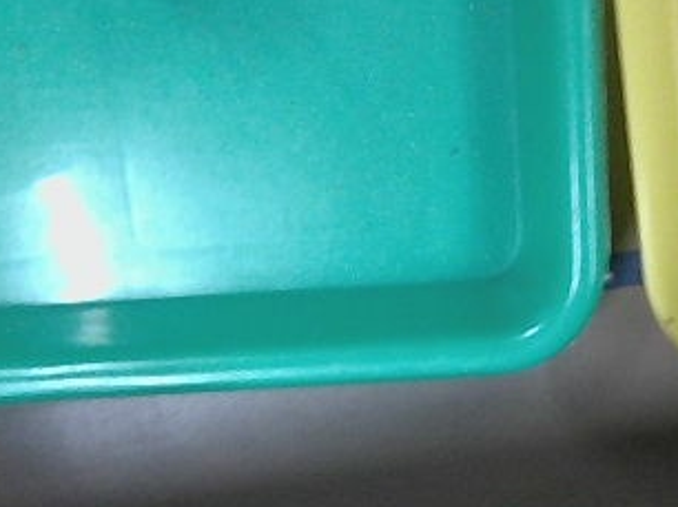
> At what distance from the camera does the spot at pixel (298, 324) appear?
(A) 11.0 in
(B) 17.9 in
(A)
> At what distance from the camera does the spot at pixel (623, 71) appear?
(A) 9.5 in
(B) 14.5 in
(A)
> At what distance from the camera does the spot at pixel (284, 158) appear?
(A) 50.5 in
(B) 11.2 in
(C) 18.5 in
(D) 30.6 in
(B)
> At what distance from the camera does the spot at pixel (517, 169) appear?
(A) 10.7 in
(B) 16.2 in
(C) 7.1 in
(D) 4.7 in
(A)
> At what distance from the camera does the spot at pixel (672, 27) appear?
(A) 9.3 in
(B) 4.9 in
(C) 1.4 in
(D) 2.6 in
(A)
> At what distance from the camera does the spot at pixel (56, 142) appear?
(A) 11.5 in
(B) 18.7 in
(A)
